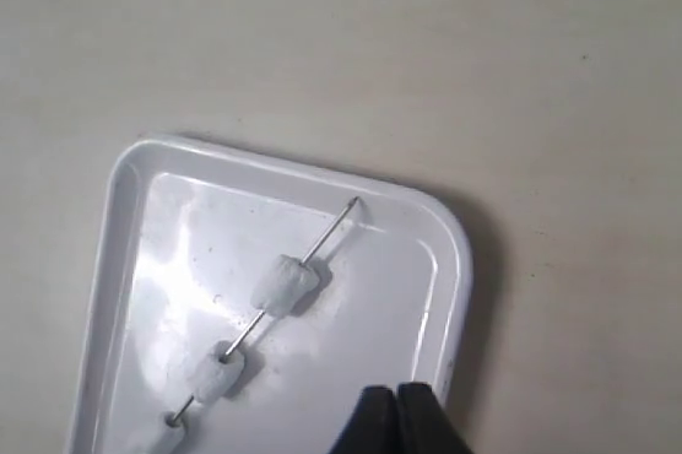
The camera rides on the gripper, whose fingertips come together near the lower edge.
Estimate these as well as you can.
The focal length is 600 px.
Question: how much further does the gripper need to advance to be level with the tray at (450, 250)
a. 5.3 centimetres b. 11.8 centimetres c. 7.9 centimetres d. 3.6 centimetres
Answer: b

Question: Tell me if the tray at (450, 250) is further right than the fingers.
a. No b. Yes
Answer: b

